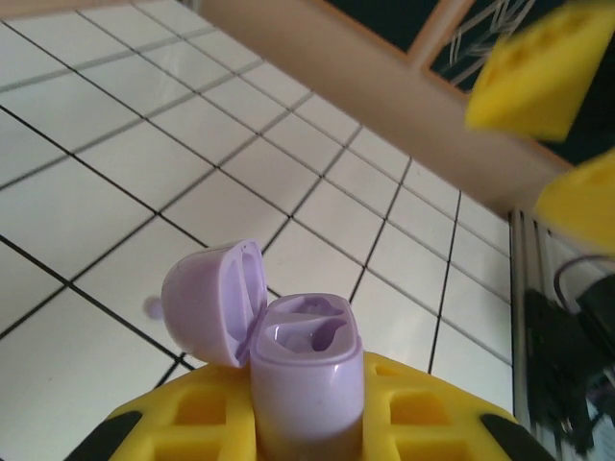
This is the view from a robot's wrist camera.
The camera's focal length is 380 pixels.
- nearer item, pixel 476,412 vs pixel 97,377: Pixel 476,412
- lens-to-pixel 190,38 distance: 58.6 cm
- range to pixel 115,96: 43.2 cm
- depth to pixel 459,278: 48.5 cm
